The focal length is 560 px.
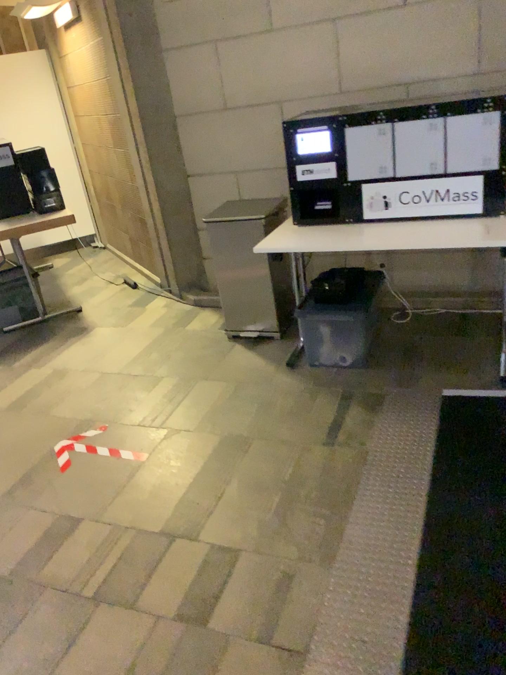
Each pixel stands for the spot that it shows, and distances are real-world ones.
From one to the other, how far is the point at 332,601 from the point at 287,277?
232 centimetres

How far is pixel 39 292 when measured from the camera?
4.66 metres

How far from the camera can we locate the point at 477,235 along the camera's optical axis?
8.09 ft

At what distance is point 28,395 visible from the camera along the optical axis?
125 inches

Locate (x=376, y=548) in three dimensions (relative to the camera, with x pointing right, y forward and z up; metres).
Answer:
(0.41, 1.82, -0.71)

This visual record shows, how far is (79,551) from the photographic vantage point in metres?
2.02

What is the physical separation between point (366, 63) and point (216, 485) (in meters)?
2.51

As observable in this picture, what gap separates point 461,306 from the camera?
133 inches

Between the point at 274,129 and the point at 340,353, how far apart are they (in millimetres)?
1605

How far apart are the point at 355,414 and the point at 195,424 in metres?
0.76

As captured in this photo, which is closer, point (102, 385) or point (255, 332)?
point (102, 385)

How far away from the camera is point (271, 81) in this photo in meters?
3.46

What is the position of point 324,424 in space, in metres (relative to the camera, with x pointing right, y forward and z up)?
(0.33, 2.52, -0.43)

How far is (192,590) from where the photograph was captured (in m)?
1.80

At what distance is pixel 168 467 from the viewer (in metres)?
2.40

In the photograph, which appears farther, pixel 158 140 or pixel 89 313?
pixel 89 313

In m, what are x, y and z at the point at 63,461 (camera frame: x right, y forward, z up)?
(-0.86, 2.54, -0.60)

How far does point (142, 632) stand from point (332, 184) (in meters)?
2.08

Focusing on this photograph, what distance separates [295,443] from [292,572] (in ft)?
2.27

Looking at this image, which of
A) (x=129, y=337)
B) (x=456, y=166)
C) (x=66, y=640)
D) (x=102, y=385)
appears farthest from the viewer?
(x=129, y=337)

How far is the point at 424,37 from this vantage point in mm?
3066

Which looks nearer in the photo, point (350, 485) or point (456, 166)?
point (350, 485)

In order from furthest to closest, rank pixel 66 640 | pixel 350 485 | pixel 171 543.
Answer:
pixel 350 485, pixel 171 543, pixel 66 640
